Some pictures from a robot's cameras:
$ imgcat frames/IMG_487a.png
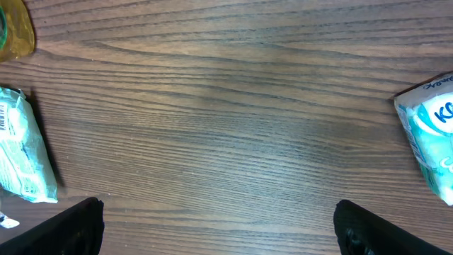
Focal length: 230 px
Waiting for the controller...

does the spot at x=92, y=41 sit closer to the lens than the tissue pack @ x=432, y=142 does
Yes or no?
no
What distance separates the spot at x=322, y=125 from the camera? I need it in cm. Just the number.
17.0
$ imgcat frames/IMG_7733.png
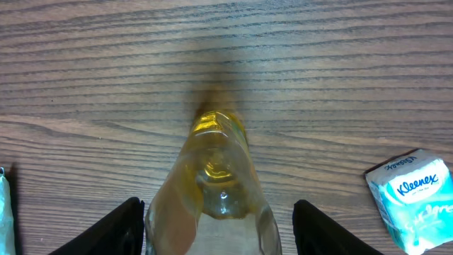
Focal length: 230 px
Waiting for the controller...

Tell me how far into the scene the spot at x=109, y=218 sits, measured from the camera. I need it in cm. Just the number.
7.3
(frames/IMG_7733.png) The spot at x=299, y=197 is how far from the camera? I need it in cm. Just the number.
20.5
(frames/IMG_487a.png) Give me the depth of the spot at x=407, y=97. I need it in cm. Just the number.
14.0
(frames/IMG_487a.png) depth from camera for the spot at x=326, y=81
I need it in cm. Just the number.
15.6
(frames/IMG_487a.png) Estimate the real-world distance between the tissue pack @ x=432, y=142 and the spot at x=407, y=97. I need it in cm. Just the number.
2.9
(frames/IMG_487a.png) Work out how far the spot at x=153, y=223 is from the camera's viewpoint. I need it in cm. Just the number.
25.8
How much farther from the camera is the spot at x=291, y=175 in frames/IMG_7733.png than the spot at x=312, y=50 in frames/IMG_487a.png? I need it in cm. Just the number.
4.9
